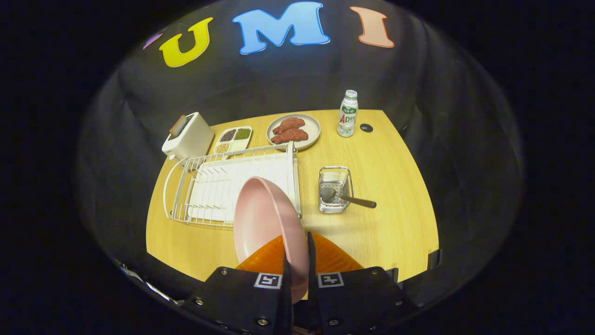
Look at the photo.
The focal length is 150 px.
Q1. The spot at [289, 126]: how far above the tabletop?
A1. Around 3.3 centimeters.

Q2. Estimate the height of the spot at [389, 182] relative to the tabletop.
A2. Around 0.0 centimeters.

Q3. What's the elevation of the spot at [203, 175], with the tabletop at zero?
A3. Around 1.8 centimeters.

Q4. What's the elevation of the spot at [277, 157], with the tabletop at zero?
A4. Around 1.8 centimeters.

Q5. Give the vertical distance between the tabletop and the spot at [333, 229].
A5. Around 0.0 centimeters.

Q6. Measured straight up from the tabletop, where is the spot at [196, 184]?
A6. Around 1.6 centimeters.

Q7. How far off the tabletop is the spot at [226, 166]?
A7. Around 1.8 centimeters.

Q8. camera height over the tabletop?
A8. Around 38.8 centimeters.

